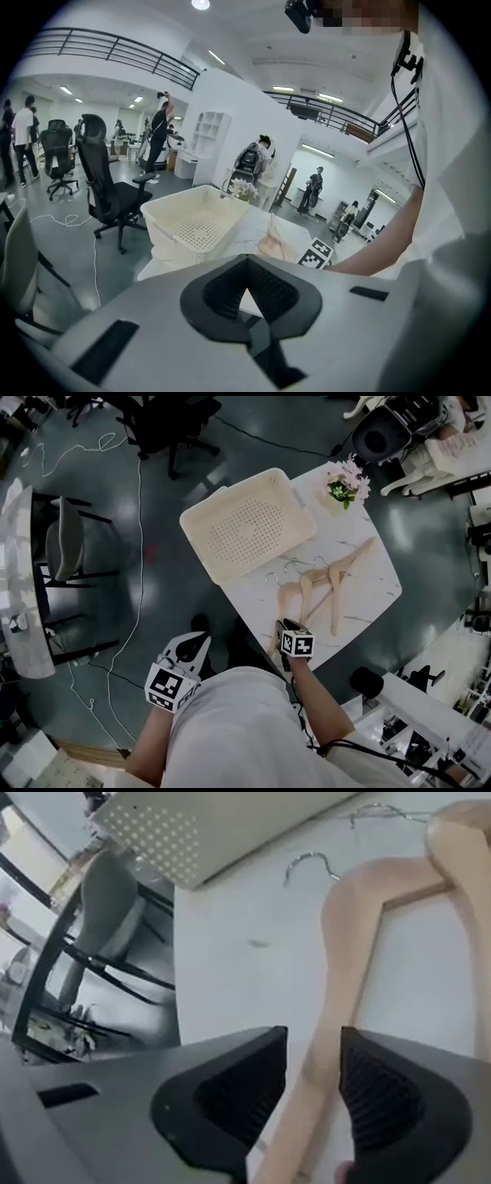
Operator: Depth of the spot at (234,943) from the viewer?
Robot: 205 mm.
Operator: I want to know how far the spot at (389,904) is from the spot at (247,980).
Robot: 122 mm.
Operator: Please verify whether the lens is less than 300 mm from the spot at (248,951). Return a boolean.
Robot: True
